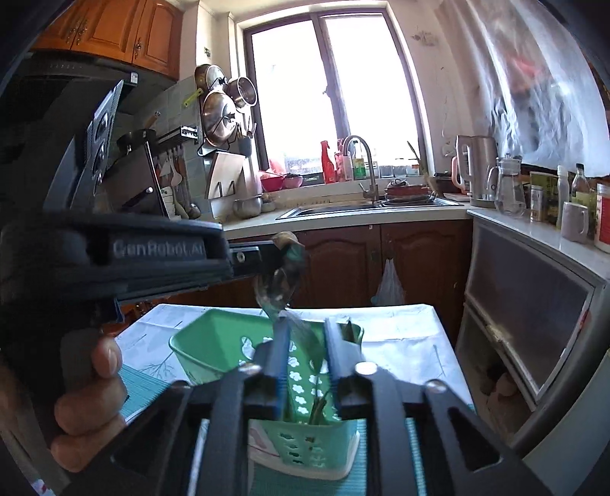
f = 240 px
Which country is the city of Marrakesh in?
Marrakesh is in Morocco.
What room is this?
It is a kitchen with a sink under a window.
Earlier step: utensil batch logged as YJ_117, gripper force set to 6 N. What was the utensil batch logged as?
YJ_117
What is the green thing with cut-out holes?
It is a green plastic basket.
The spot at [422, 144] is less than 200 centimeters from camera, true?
Yep.
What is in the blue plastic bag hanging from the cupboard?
The bag is whitish, not blue, and its contents aren't clear.
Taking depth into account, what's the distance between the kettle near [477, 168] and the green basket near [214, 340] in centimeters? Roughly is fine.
102 centimeters.
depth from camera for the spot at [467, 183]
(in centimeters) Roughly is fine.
85 centimeters.
